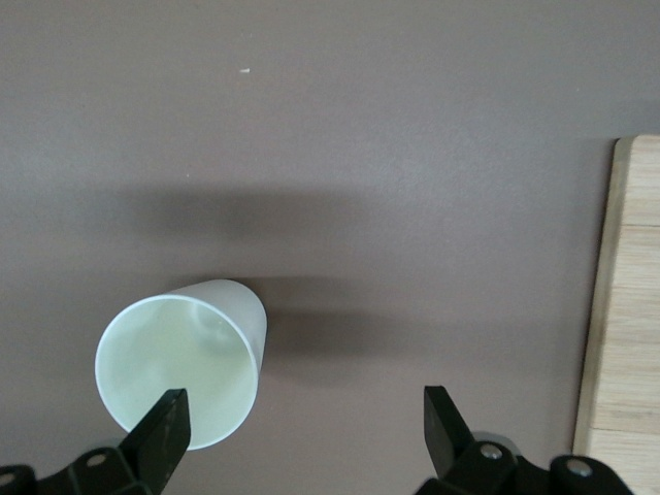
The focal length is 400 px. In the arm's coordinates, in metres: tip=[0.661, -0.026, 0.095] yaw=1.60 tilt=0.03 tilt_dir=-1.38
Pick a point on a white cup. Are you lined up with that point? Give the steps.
White cup: at (193, 337)
Going straight down, the gripper lands at: (319, 323)
Offset right in the picture ~ -0.081 m
Offset up in the picture ~ -0.008 m
Picture right, in the arm's axes = (cos(yaw), sin(yaw)) = (cos(1.60), sin(1.60)) = (-0.029, 1.000)
Picture up, in the arm's axes = (-sin(yaw), cos(yaw)) = (-1.000, -0.029)
Move = offset right * picture right + offset up * picture up = -0.081 * (-0.029, 1.000) + (-0.008) * (-1.000, -0.029) = (0.010, -0.081) m
Goal = tip + move = (0.661, -0.026) + (0.010, -0.081) = (0.671, -0.107) m
Length of the move = sqrt(0.010**2 + (-0.081)**2) = 0.082 m
Lined up (within 0.02 m)? 0.082 >= 0.02, so no
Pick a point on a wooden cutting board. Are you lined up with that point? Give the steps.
Wooden cutting board: at (617, 430)
Going straight down, the gripper lands at: (319, 323)
Offset right in the picture ~ 0.187 m
Offset up in the picture ~ -0.067 m
Picture right, in the arm's axes = (cos(yaw), sin(yaw)) = (cos(1.60), sin(1.60)) = (-0.029, 1.000)
Picture up, in the arm's axes = (-sin(yaw), cos(yaw)) = (-1.000, -0.029)
Move = offset right * picture right + offset up * picture up = 0.187 * (-0.029, 1.000) + (-0.067) * (-1.000, -0.029) = (0.062, 0.189) m
Goal = tip + move = (0.661, -0.026) + (0.062, 0.189) = (0.723, 0.163) m
Length of the move = sqrt(0.062**2 + 0.189**2) = 0.199 m
Lined up (within 0.02 m)? 0.199 >= 0.02, so no
